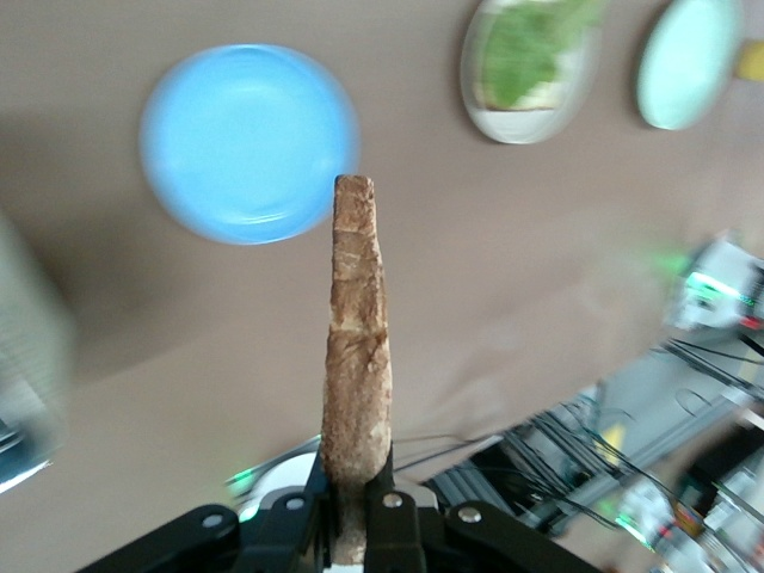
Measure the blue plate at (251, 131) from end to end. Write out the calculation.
True size ≈ 22.7 cm
Opposite edges: (141, 144), (357, 144)
Apparent size = 357 - 141 = 216 px
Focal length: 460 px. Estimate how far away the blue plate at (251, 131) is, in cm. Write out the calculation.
Depth = focal length * true size / apparent size = 460 * 22.7 / 216 = 48.3 cm
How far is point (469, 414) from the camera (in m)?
0.904
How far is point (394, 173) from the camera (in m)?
0.586
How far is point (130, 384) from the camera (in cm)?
54.2
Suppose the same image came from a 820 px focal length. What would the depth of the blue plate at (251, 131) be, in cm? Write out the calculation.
Depth = focal length * true size / apparent size = 820 * 22.7 / 216 = 86.2 cm
